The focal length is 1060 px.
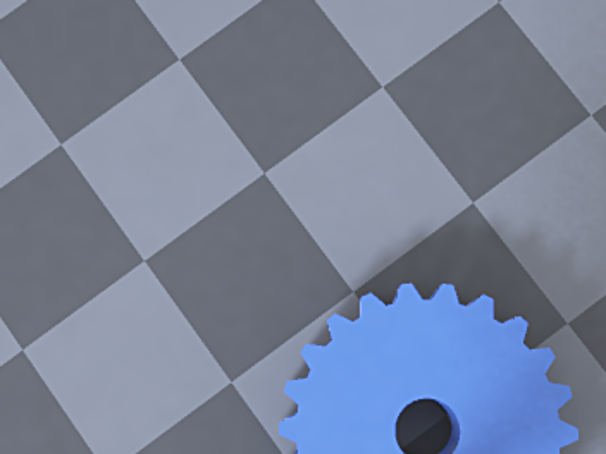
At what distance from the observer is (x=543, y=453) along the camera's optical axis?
17.5 centimetres

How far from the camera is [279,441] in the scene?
190 millimetres

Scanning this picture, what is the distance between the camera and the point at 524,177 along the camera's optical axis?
0.640ft

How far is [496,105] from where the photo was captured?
19.7 cm

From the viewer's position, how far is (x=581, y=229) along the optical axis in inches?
7.61

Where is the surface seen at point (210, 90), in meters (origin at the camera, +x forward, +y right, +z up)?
(0.199, -0.017, 0.026)

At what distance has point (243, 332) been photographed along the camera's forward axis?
0.193 metres

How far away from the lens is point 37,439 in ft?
0.629

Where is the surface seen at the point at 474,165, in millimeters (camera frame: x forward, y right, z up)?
(196, 31, 11)

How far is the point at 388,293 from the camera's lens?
0.193 m

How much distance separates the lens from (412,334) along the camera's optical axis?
0.178 metres
